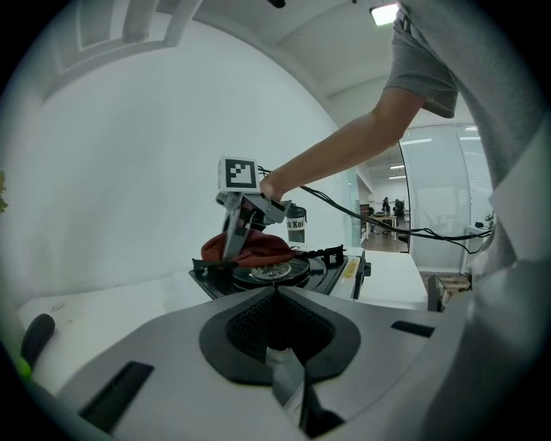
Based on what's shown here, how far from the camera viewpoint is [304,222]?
0.553 metres

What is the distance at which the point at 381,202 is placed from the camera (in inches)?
133.51

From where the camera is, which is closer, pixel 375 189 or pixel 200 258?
pixel 200 258

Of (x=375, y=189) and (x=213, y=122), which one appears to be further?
(x=375, y=189)

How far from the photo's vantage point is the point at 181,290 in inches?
10.79

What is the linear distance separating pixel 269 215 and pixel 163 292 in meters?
0.351

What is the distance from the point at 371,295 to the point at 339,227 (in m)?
1.342

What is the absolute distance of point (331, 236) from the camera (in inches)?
49.72

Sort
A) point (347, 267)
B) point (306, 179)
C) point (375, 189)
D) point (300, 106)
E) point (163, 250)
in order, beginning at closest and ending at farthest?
point (347, 267)
point (306, 179)
point (163, 250)
point (300, 106)
point (375, 189)

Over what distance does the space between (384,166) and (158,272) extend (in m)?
5.001

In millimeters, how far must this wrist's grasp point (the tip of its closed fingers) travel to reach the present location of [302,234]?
458

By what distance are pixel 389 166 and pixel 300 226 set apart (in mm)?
4481

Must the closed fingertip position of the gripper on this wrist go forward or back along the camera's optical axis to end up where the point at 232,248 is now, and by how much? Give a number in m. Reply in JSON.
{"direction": "forward", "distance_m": 0.107}

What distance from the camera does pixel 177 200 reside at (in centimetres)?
38.7

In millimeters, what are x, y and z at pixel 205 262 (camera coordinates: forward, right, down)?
(208, -124, 70)

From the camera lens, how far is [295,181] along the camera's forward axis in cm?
24.9

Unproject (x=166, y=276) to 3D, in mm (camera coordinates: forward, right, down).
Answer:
(347, -372, 182)

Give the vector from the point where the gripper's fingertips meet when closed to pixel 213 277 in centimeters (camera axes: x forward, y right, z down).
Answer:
(8.1, -11.0, 3.7)

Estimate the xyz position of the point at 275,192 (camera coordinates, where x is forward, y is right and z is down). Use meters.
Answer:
(0.264, 0.000, -0.063)

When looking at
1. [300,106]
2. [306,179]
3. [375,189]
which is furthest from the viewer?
[375,189]

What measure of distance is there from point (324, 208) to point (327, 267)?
3.348ft

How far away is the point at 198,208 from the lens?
1.436 ft

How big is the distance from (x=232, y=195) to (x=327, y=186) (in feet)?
3.694

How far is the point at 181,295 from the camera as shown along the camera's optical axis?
251mm

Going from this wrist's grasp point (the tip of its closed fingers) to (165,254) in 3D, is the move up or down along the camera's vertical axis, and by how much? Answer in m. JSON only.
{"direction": "down", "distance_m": 0.054}

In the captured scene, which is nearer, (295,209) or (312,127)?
(295,209)

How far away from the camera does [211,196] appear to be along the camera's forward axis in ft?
1.534
